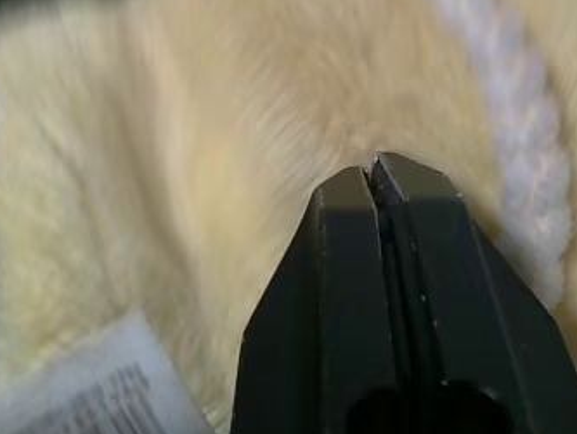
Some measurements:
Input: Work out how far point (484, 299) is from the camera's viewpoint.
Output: Approximately 66 mm.
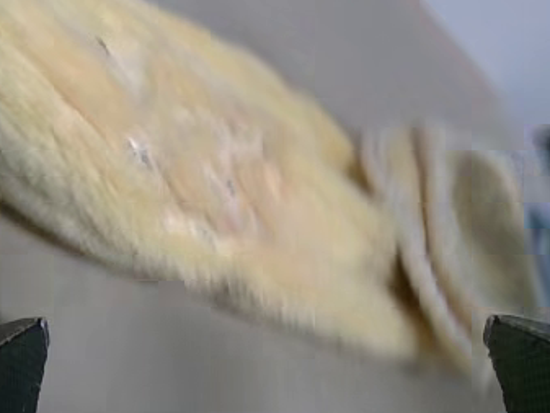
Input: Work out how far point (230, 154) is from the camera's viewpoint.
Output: Approximately 184 mm.
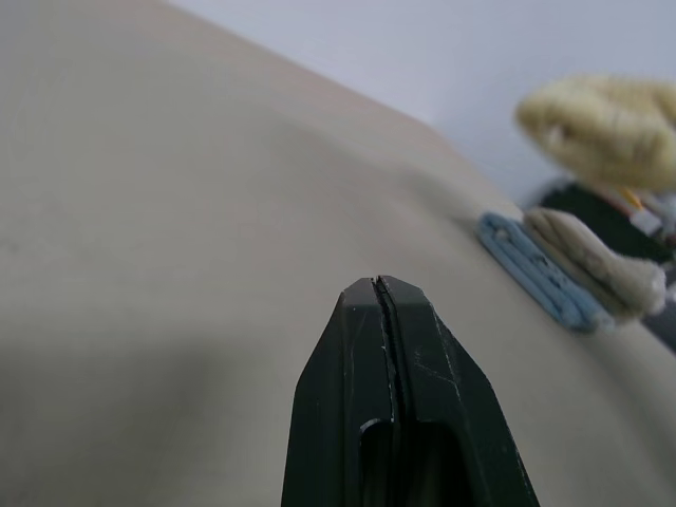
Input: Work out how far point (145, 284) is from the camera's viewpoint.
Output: Approximately 174 mm.
